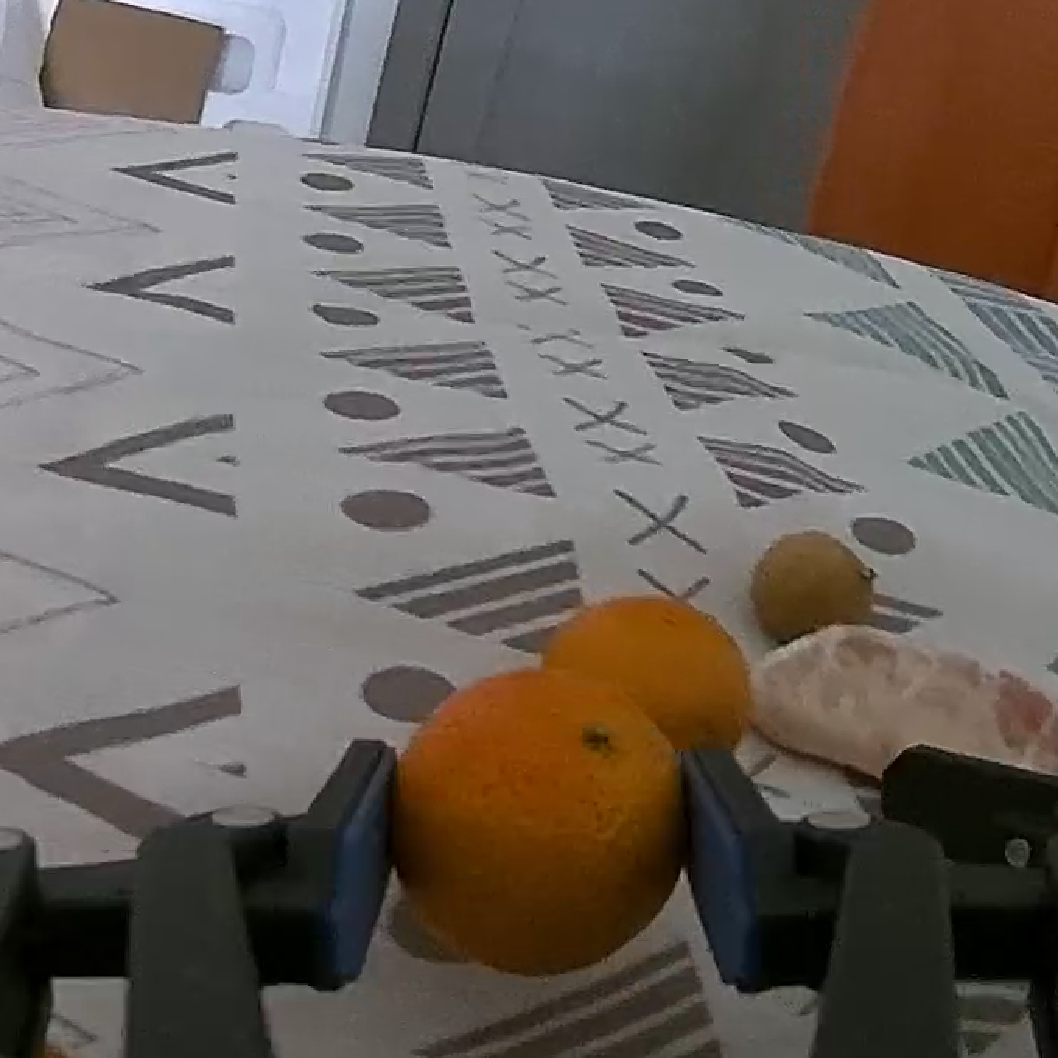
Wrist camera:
<question>With two side-by-side cameras at this spot, which would have the bigger pixel offset between views: the orange at (536, 800) or the brown-green fruit at (811, 582)?</question>
<answer>the orange</answer>
<question>Numbering them 1 and 2 from the left in this photo, which gets number 1, the orange at (536, 800) or the brown-green fruit at (811, 582)?</question>
<answer>the orange</answer>
<question>Coming at the brown-green fruit at (811, 582) from the side opposite the orange at (536, 800): is that the left or right in the camera image?</question>
<answer>right</answer>
<question>Plotting raw top-origin pixel (x, y) centers on a standard y-up chart, which point sits nearer the chart's top, the orange at (536, 800) or the brown-green fruit at (811, 582)?</question>
<answer>the orange</answer>
